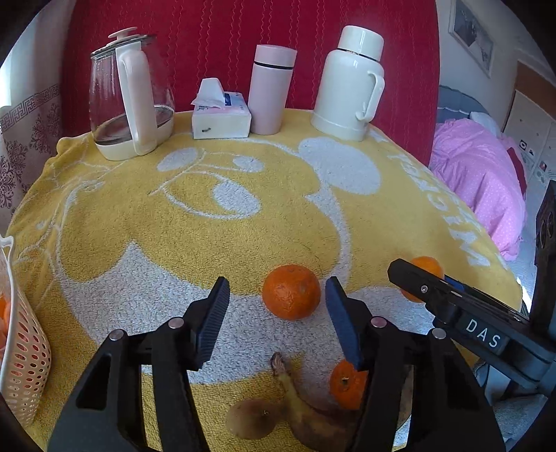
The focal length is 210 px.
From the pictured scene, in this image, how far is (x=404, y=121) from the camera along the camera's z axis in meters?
0.793

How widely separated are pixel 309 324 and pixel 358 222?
13.0 cm

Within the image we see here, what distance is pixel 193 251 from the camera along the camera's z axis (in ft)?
0.564

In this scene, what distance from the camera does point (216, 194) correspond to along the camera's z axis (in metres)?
0.218

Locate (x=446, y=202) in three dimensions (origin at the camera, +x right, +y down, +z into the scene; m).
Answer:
(0.311, -0.047, 0.297)

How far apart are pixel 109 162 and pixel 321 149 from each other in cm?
34.5

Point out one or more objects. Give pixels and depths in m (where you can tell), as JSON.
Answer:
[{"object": "tangerine", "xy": [291, 297], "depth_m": 0.126}, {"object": "white basket", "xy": [21, 333]}, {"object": "glass kettle", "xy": [129, 94]}]

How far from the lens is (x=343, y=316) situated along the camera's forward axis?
3.45 inches

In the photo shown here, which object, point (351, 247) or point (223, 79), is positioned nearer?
point (351, 247)

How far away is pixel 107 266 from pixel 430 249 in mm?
347

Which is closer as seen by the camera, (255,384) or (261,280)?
(255,384)

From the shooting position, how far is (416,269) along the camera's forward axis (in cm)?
12.0

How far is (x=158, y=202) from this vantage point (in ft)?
0.646

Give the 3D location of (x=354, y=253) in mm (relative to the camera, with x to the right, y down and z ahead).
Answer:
(76, 25, 195)

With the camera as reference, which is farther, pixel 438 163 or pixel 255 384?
pixel 438 163

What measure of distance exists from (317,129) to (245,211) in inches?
11.56

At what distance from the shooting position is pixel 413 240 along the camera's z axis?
219 mm

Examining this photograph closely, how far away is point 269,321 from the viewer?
143 mm
